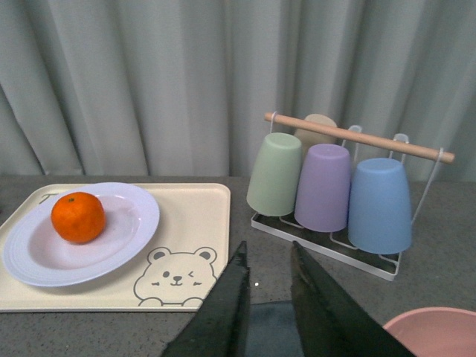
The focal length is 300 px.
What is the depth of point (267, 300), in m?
0.388
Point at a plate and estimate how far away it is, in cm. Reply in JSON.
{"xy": [39, 256], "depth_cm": 42.3}
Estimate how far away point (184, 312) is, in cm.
37.5
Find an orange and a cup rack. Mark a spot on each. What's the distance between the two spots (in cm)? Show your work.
Orange: pixel (78, 216), depth ≈ 43.4 cm
Cup rack: pixel (332, 245), depth ≈ 45.8 cm
Difference in the image plane ≈ 38.5 cm
Depth difference = 45.8 - 43.4 = 2.4 cm
Straight-line distance = sqrt(difference in the image plane^2 + depth difference^2) = sqrt(38.5^2 + 2.4^2) = 38.6 cm
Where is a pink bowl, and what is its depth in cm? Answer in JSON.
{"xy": [430, 331], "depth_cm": 27.3}
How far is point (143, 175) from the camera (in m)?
0.645
